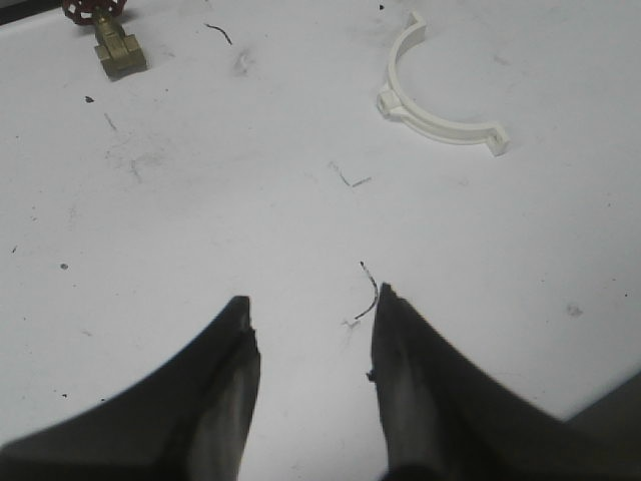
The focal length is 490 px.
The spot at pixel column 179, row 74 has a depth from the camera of 418 millimetres.
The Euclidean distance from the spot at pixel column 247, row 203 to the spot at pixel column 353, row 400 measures 156 millimetres.
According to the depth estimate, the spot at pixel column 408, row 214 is 368 millimetres from the camera.
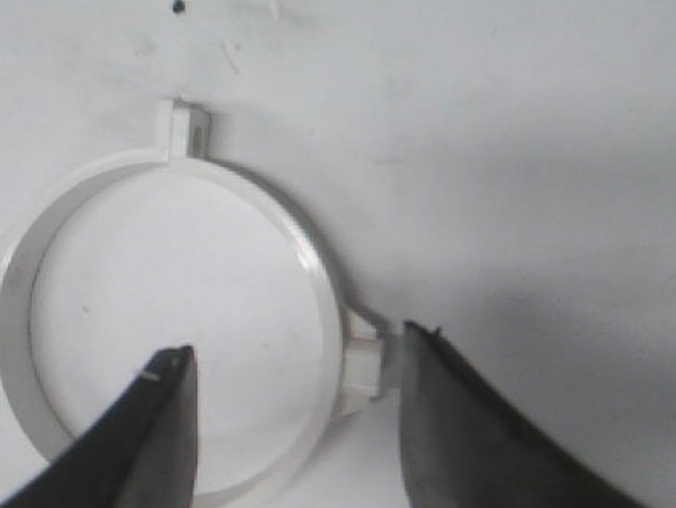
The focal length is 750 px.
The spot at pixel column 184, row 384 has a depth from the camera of 102 millimetres.
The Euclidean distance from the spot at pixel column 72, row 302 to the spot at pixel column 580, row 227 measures 167 millimetres.
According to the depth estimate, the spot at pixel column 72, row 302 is 256 millimetres from the camera.
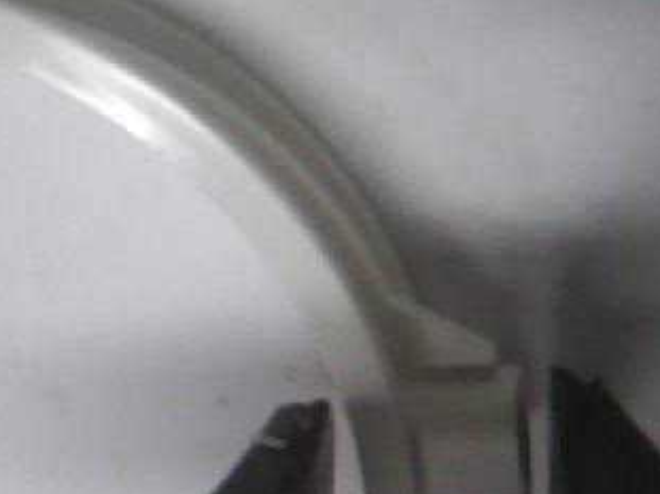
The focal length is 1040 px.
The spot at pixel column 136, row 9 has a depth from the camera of 122 millimetres.
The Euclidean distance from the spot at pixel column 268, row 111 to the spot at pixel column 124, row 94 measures 18 millimetres.
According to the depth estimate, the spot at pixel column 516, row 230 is 125 millimetres from the camera.
